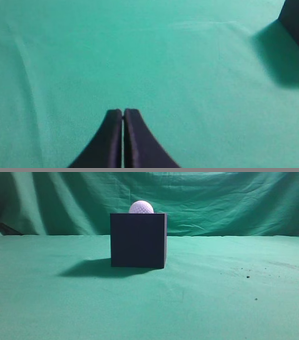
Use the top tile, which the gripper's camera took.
in-plane offset from the tool axis to the cube at pixel (293, 9) - right by 8 inches; up by 0 inches
the cube at pixel (293, 9) camera distance - 14 inches
